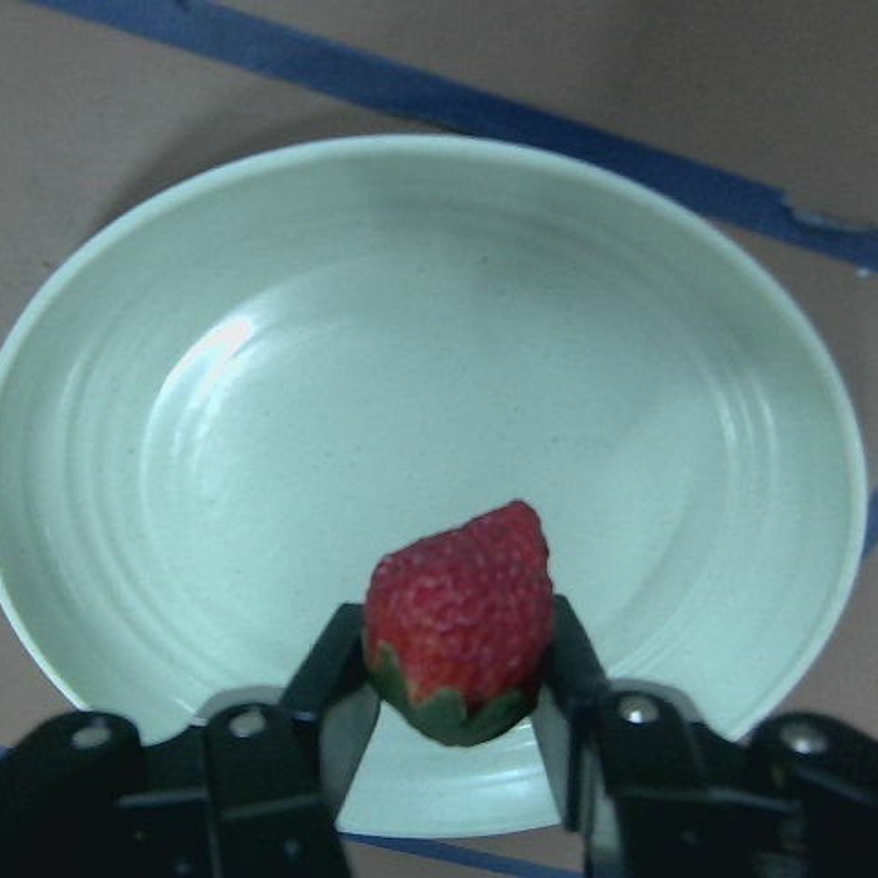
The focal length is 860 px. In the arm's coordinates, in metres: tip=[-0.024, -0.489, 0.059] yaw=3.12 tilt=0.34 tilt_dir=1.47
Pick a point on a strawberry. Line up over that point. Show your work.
Strawberry: pixel (458, 608)
Going straight down, the gripper lands at: (443, 481)
Gap right in the picture ~ 0.000 m
Gap up in the picture ~ 0.026 m (as if seen from straight overhead; perspective puts the point's pixel below the landing spot)
Picture right, in the arm's axes = (cos(yaw), sin(yaw)) = (cos(3.12), sin(3.12)) = (-1.000, 0.022)
Picture up, in the arm's axes = (-sin(yaw), cos(yaw)) = (-0.022, -1.000)
Move = gap right * picture right + gap up * picture up = 0.000 * (-1.000, 0.022) + 0.026 * (-0.022, -1.000) = (-0.001, -0.026) m
Target = tip + move = (-0.024, -0.489) + (-0.001, -0.026) = (-0.025, -0.515) m
Length of the move = sqrt((-0.001)**2 + (-0.026)**2) = 0.026 m
Lined up before moving (within 0.02 m)? 0.026 >= 0.02, so no
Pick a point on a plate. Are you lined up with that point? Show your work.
Plate: pixel (331, 348)
Going straight down, the gripper lands at: (443, 481)
Gap right in the picture ~ -0.025 m
Gap up in the picture ~ 0.035 m
Picture right, in the arm's axes = (cos(yaw), sin(yaw)) = (cos(3.12), sin(3.12)) = (-1.000, 0.022)
Picture up, in the arm's axes = (-sin(yaw), cos(yaw)) = (-0.022, -1.000)
Move = gap right * picture right + gap up * picture up = -0.025 * (-1.000, 0.022) + 0.035 * (-0.022, -1.000) = (0.024, -0.036) m
Target = tip + move = (-0.024, -0.489) + (0.024, -0.036) = (0.000, -0.525) m
Length of the move = sqrt(0.024**2 + (-0.036)**2) = 0.043 m
Lined up (within 0.02 m)? 0.043 >= 0.02, so no
